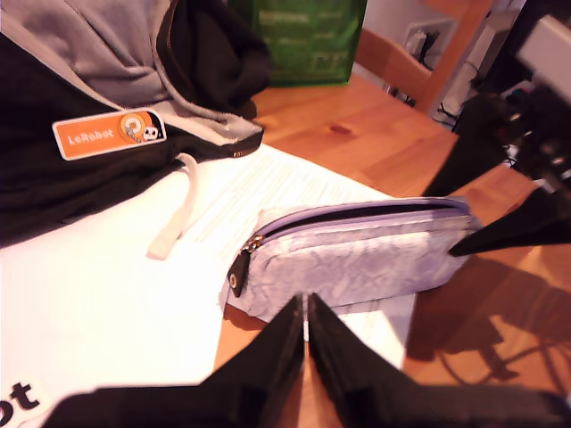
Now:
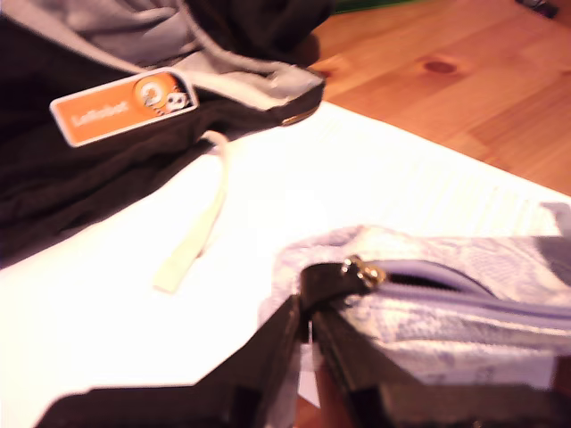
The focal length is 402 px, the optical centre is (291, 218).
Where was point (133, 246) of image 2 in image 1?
[126, 230]
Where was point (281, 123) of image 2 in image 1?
[232, 155]
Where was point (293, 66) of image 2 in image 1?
[241, 117]
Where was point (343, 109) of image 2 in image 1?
[277, 149]
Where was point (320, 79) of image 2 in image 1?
[260, 128]
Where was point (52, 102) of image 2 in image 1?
[53, 124]
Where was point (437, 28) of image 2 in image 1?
[337, 105]
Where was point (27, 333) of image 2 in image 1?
[44, 286]
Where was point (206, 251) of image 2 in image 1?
[184, 234]
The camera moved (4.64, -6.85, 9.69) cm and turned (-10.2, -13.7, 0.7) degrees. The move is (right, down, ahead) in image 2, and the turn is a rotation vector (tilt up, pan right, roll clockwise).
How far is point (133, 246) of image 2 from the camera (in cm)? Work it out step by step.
In image 1: (126, 230)
Lens distortion: small
With the camera's turn undone = (126, 230) rotated by (10.2, 13.7, -0.7) degrees = (229, 161)
Disparity in x = 229 - 133 = 96 px
Pixels from centre = 229 - 291 = -62 px
Depth = (focal length * move right - pixels from centre * move ahead) / disparity = (402 * 4.64 - (-62) * 9.69) / 96 = (1865.28 - (-600.78)) / 96 = 2466.06 / 96 = 25.7 cm
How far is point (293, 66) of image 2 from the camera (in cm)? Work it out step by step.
In image 1: (241, 117)
Lens distortion: small
With the camera's turn undone = (241, 117) rotated by (10.2, 13.7, -0.7) degrees = (336, 36)
Disparity in x = 336 - 293 = 43 px
Pixels from centre = 336 - 291 = 45 px
Depth = (focal length * move right - pixels from centre * move ahead) / disparity = (402 * 4.64 - 45 * 9.69) / 43 = (1865.28 - 436.05) / 43 = 1429.23 / 43 = 33.2 cm
